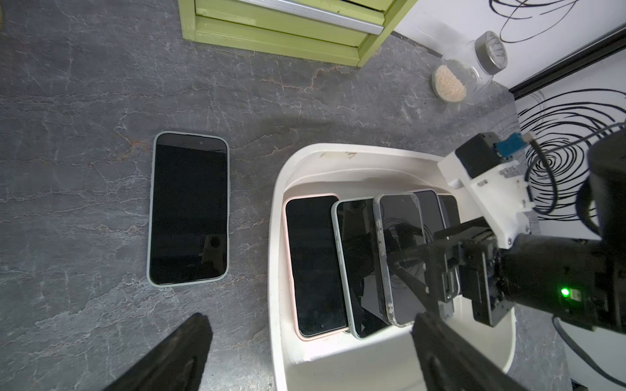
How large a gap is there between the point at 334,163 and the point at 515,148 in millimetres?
168

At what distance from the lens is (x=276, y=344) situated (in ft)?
0.580

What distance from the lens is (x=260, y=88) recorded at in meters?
0.299

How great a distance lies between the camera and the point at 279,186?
20.2 cm

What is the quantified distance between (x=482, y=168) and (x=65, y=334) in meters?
0.383

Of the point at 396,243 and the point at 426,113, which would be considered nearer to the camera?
the point at 396,243

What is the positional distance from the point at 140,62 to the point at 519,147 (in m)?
0.390

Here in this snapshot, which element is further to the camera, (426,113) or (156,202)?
(426,113)

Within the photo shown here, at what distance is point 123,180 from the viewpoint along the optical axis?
8.63 inches

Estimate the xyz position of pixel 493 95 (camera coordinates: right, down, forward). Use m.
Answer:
(0.483, -0.252, 0.575)

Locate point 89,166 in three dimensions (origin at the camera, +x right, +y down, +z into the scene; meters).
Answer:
(-0.213, -0.029, 0.210)

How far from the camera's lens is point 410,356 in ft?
1.065

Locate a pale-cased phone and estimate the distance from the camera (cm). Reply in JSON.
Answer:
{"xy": [188, 206], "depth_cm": 23.3}

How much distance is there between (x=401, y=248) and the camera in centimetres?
27.6

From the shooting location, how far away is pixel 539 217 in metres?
0.604

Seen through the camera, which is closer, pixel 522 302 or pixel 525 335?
pixel 522 302

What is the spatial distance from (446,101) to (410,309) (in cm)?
40.6

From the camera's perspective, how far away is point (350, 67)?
376 mm
